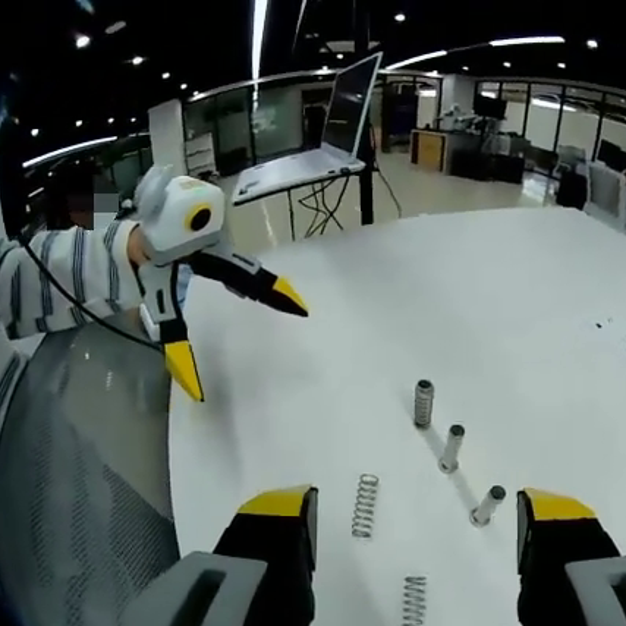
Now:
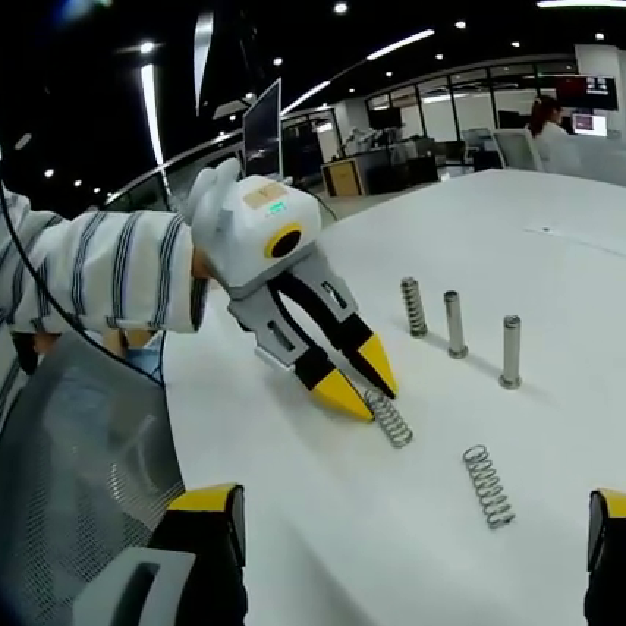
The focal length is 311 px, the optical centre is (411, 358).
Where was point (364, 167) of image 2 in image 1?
[453, 146]
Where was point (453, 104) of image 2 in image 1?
[560, 116]
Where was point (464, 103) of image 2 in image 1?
[570, 118]
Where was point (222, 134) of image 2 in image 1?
[324, 68]
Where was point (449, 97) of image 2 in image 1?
[558, 107]
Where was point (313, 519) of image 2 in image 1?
hidden
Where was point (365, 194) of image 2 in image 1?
[445, 172]
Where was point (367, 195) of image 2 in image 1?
[446, 174]
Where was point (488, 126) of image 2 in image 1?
[587, 150]
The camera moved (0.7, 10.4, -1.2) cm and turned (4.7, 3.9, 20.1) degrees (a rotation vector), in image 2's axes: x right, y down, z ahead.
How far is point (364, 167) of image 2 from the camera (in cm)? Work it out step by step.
Match in image 1: (453, 146)
Lens distortion: too large to triangulate
Estimated depth ≈ 412.3 cm
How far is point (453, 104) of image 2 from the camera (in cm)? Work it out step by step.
Match in image 1: (560, 116)
Lens distortion: too large to triangulate
Estimated depth ≈ 399.9 cm
